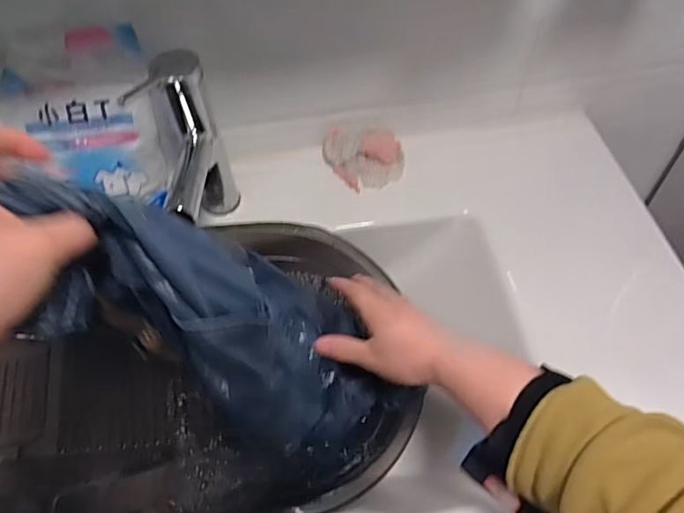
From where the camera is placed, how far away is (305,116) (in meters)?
0.684

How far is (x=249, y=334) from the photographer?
36.7cm

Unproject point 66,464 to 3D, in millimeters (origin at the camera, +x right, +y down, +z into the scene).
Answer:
(-267, 201, 508)

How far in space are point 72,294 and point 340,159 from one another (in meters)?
0.418

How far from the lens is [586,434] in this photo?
301 millimetres

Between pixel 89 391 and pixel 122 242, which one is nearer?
pixel 122 242

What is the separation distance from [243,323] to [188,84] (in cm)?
27.2

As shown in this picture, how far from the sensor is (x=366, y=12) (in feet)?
2.045

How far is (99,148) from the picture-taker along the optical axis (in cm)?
58.3

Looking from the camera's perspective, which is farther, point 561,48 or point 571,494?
point 561,48

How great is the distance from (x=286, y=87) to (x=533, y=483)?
0.522 m

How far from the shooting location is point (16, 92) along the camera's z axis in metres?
0.555

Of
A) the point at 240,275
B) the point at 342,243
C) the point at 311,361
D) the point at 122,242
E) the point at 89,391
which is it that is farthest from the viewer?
the point at 342,243

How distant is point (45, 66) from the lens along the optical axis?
0.547 meters

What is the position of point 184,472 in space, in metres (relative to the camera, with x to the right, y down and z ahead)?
(-0.159, 0.218, 0.530)

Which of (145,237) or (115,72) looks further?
(115,72)

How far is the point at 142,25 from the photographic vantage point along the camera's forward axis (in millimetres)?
543

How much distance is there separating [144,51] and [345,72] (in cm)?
24.0

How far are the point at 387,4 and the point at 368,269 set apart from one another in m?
0.312

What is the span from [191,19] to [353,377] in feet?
1.372

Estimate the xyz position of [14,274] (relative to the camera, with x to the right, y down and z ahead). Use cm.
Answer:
(-15.7, 0.9, 25.2)

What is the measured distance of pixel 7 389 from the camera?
52.7cm

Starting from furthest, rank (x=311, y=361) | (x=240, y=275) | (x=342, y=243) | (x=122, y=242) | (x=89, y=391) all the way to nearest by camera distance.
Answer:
(x=342, y=243), (x=89, y=391), (x=311, y=361), (x=240, y=275), (x=122, y=242)
